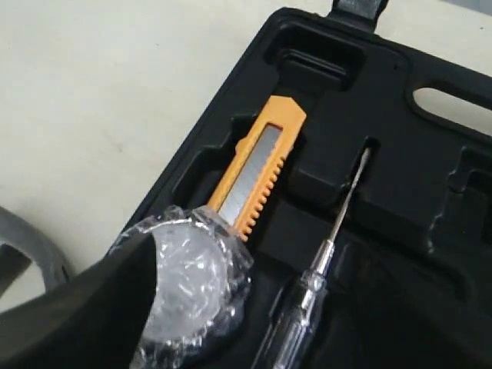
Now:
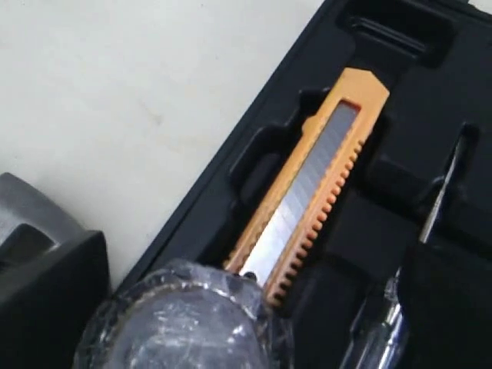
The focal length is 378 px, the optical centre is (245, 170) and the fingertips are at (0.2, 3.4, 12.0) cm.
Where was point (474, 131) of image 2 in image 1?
[377, 142]
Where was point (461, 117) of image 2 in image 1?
[365, 133]
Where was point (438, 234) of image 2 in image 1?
[348, 230]
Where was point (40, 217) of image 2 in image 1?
[17, 238]
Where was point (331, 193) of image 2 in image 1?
[258, 202]
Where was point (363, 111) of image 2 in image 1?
[284, 132]
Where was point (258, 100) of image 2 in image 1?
[197, 126]
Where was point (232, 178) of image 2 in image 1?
[175, 196]
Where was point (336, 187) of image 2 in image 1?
[262, 197]
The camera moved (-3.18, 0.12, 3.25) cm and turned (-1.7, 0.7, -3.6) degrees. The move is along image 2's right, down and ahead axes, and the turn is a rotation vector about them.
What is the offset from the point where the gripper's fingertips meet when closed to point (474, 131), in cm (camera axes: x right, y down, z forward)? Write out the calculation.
Same point in image 1: (377, 142)
Lens distortion: small
With the camera's turn undone = (377, 142) rotated by (1.7, -0.7, 3.6) degrees = (374, 139)
Shift in x = 374 − 474 = -100 px
Pixels from centre = 374 − 245 = 129 px
Depth = (focal length × move right − pixels from centre × move ahead) ÷ shift = (378 × (-3.18) − 129 × 3.25) ÷ (-100) = (-1202.04 − 419.25) ÷ (-100) = -1621.29 ÷ (-100) = 16.2 cm
Right of the camera = (x − centre x) × depth ÷ focal length = (474 − 245) × 16.2 ÷ 378 = 9.8 cm
Down from the camera = (y − centre y) × depth ÷ focal length = (131 − 170) × 16.2 ÷ 378 = -1.7 cm
Offset = (right, down, depth) − fingertips = (9.8, -1.7, 16.2) − (0.2, 3.4, 12.0) = (9.6, -5.1, 4.2) cm
Would the fingertips close on that exact spot? no
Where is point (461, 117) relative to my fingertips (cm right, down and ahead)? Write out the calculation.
Same point in image 1: (365, 133)
Lens distortion: small
With the camera's turn undone = (365, 133) rotated by (1.7, -0.7, 3.6) degrees = (363, 129)
Shift in x = 363 − 461 = -98 px
Pixels from centre = 363 − 245 = 118 px
Depth = (focal length × move right − pixels from centre × move ahead) ÷ shift = (378 × (-3.18) − 118 × 3.25) ÷ (-98) = (-1202.04 − 383.5) ÷ (-98) = -1585.54 ÷ (-98) = 16.2 cm
Right of the camera = (x − centre x) × depth ÷ focal length = (461 − 245) × 16.2 ÷ 378 = 9.3 cm
Down from the camera = (y − centre y) × depth ÷ focal length = (117 − 170) × 16.2 ÷ 378 = -2.3 cm
Offset = (right, down, depth) − fingertips = (9.3, -2.3, 16.2) − (0.2, 3.4, 12.0) = (9.1, -5.7, 4.2) cm
Would the fingertips close on that exact spot? no
